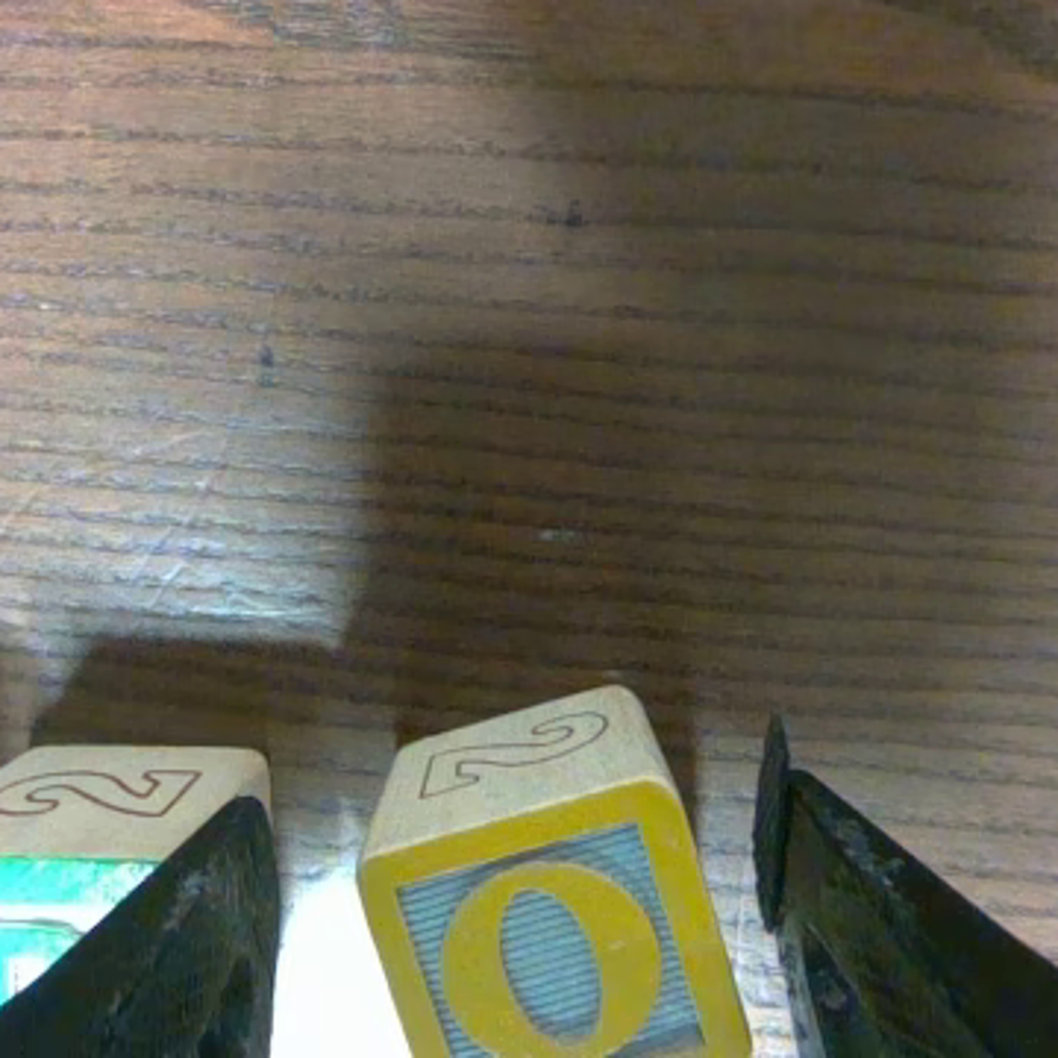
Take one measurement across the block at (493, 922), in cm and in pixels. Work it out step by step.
True span: about 2.9 cm
Opposite edges: (381, 954), (698, 864)
Apparent span = sqrt((698 - 381)^2 + (954 - 864)^2) = 330 px
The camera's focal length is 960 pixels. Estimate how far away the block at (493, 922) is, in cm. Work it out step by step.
Depth = focal length * true span / apparent span = 960 * 2.9 / 330 = 8.4 cm
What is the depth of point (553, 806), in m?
0.084
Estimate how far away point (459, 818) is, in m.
0.087
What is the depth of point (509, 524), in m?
0.111
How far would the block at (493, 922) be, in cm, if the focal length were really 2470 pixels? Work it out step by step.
Depth = focal length * true span / apparent span = 2470 * 2.9 / 330 = 21.7 cm
